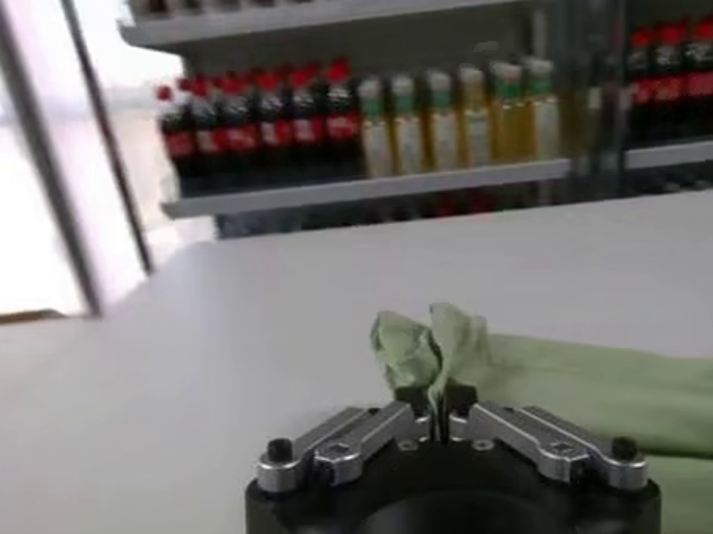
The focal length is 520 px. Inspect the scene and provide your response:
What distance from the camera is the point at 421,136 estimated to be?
3.648ft

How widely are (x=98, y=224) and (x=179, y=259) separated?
156.3cm

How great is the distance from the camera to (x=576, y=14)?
94.9cm

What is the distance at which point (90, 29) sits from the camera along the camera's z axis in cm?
166.9

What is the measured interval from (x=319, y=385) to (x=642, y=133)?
1036 millimetres

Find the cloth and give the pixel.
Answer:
(442, 348)

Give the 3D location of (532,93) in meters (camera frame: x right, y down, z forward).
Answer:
(0.377, -0.371, 1.073)

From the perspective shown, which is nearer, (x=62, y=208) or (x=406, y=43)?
(x=406, y=43)

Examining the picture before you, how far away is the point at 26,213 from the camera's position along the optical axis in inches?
78.46

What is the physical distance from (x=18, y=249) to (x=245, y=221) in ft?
3.64

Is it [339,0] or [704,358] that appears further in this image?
[339,0]

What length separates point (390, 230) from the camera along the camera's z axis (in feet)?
1.97

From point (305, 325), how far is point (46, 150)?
183.1 centimetres

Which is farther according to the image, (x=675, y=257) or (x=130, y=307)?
(x=130, y=307)

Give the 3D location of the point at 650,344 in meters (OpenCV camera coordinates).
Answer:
(0.197, 0.052, 0.329)

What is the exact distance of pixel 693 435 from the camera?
25.6cm

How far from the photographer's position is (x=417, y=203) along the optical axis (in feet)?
4.44

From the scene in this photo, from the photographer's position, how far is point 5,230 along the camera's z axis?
202.7 cm
